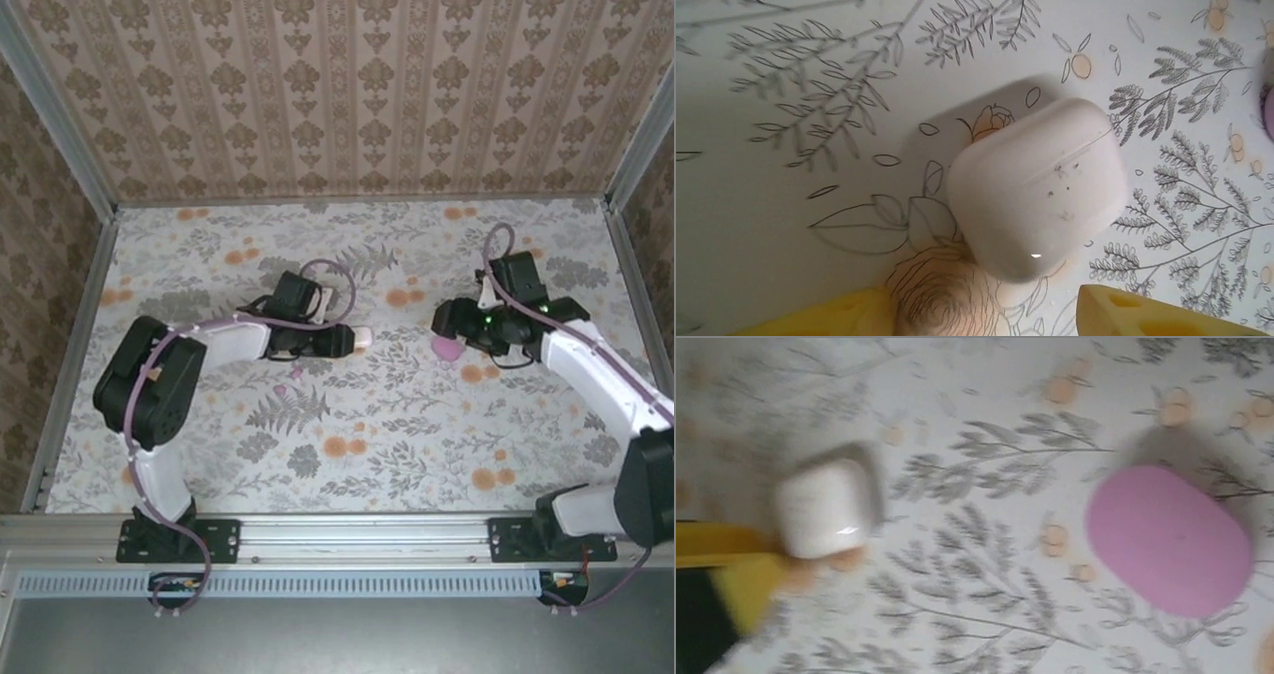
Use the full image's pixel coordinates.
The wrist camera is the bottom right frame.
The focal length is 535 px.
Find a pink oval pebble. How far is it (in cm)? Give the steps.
Pixel: (1169, 540)
Edges: (1101, 485), (1236, 596)
Span in the image = √((1236 - 1101)² + (596 - 485)²) = 175 px
Actual span ≈ 5.8 cm
Depth = focal length · actual span / span in the image = 535 · 5.8 / 175 = 17.7 cm
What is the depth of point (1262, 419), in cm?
18.4
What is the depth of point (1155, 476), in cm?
18.0
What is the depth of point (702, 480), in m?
0.344
